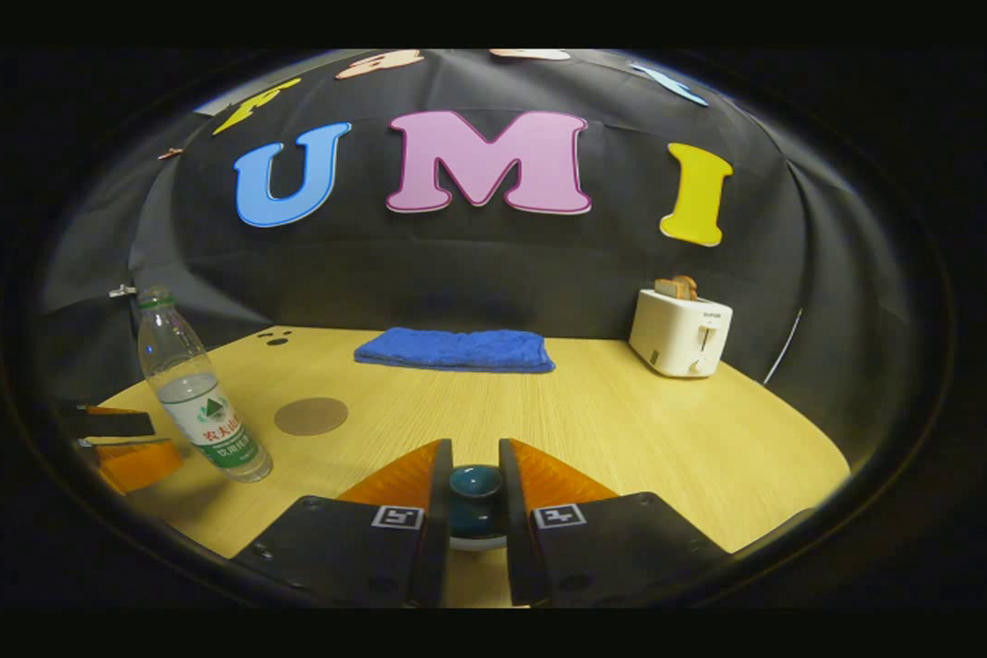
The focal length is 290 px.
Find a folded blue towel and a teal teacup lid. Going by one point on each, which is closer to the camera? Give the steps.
Folded blue towel: pixel (453, 350), depth ≈ 57.3 cm
Teal teacup lid: pixel (474, 516), depth ≈ 9.5 cm
Compare the depths: 9.5 < 57.3
Answer: teal teacup lid
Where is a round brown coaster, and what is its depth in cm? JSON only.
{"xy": [311, 416], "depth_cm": 34.9}
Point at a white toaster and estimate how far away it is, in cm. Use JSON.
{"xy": [680, 334], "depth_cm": 43.3}
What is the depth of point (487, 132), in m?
0.460
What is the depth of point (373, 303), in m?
0.694
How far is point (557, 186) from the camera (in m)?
0.502
